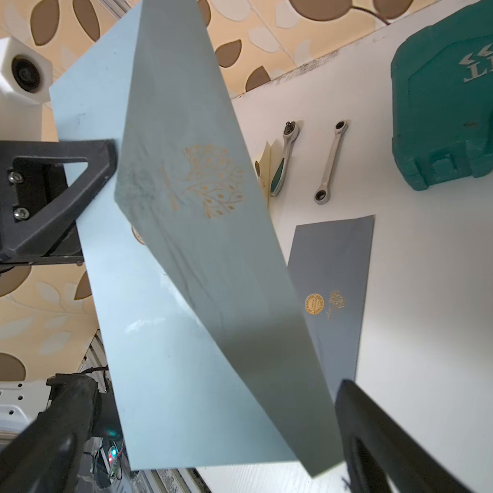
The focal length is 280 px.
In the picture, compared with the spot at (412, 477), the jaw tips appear higher.
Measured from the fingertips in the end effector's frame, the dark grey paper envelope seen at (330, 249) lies 156 millimetres to the right, 81 millimetres down and 258 millimetres forward.
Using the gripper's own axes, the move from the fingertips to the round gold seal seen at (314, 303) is 129 millimetres to the right, 131 millimetres down and 216 millimetres forward.
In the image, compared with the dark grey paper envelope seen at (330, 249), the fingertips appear lower.
